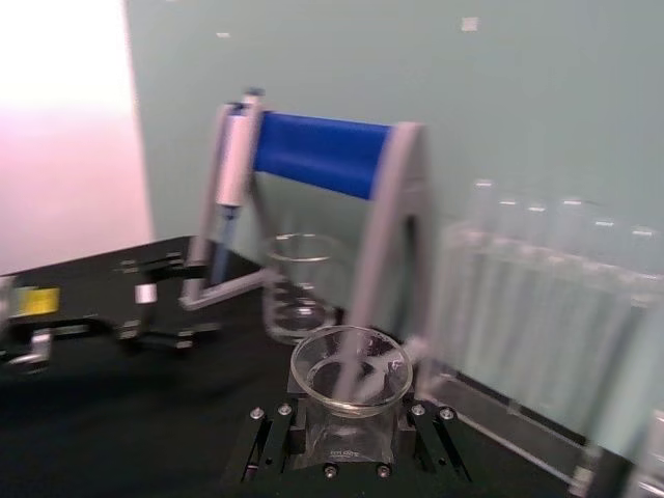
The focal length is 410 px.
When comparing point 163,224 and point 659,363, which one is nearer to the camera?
point 659,363

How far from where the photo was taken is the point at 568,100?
33.2cm

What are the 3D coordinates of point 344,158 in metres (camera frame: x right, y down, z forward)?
(0.015, -0.088, 0.393)

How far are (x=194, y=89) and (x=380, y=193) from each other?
552 millimetres

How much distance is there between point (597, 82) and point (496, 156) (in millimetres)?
96

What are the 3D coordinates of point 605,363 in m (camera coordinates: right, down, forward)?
(0.244, 0.101, 0.357)

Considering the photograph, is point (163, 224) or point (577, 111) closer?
point (577, 111)

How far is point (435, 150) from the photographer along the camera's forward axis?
0.431 m

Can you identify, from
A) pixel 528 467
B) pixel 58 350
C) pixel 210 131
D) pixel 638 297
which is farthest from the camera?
pixel 210 131

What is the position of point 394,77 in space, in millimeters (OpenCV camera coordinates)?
(71, -188, 444)

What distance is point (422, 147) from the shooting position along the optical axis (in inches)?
14.05

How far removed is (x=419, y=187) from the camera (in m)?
0.372

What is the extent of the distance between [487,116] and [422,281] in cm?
17.6

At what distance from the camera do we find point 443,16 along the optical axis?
38.9 centimetres

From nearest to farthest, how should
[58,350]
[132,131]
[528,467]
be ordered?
[528,467], [58,350], [132,131]

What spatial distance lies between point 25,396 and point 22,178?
0.659 meters

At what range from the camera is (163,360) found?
1.511ft

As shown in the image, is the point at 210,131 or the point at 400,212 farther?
the point at 210,131

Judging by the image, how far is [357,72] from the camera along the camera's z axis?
479 millimetres

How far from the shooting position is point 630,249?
32.5 centimetres

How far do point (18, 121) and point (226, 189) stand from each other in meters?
0.655

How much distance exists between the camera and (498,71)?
0.365m

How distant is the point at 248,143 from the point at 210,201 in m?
0.106
